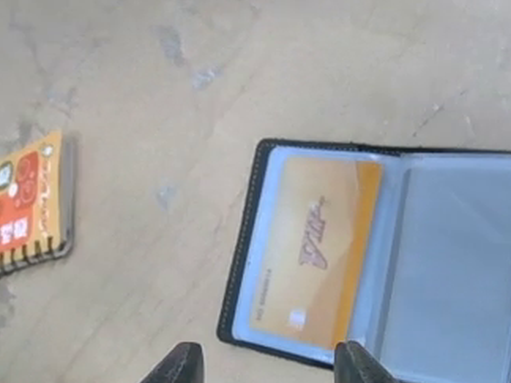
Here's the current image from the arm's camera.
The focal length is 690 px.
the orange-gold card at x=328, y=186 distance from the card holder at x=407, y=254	5.3 centimetres.
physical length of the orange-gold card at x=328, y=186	8.4 centimetres.
